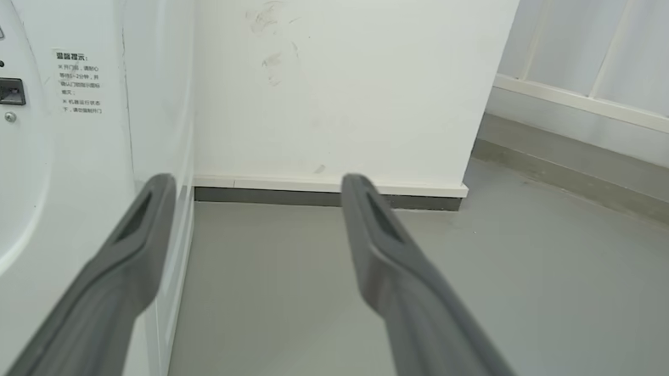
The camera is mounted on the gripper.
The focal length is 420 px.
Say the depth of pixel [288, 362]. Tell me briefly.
I'd estimate 2ft.

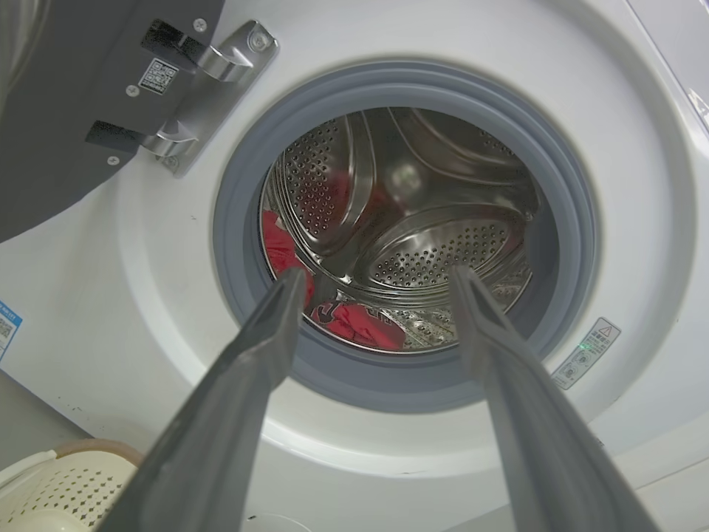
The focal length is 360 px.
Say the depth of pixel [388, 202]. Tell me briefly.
I'd estimate 2ft.

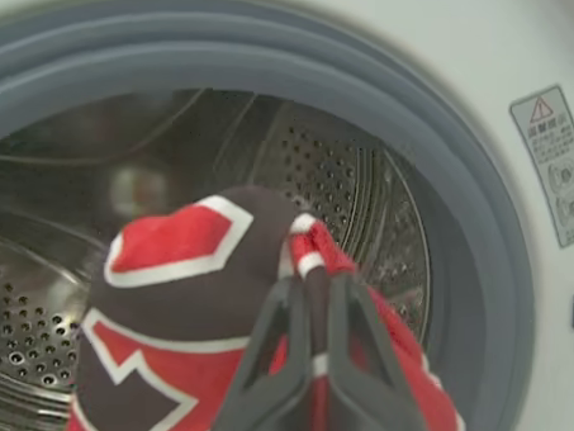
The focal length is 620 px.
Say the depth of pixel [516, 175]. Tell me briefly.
I'd estimate 1ft.

